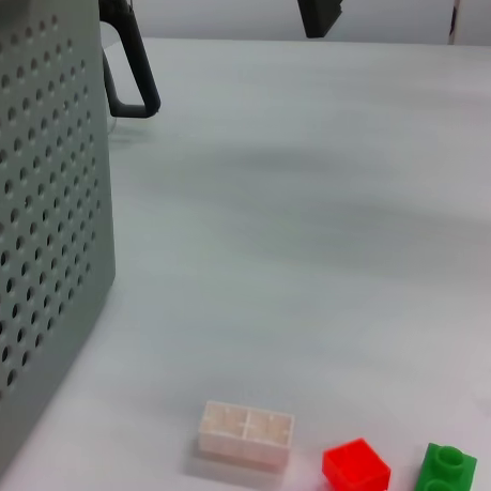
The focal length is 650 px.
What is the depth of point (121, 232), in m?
0.387
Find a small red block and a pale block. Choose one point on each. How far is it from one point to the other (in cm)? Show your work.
Small red block: at (355, 466), depth ≈ 21.4 cm
Pale block: at (248, 434), depth ≈ 22.9 cm
Offset across the image ≈ 3.3 cm
Depth offset = 22.9 - 21.4 = 1.5 cm
Distance = √(offset across the image² + depth offset²) = √(3.3² + 1.5²) = 3.6 cm
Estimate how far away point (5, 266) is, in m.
0.210
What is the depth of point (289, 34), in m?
0.815
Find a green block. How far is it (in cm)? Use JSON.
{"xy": [447, 469], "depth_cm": 21.2}
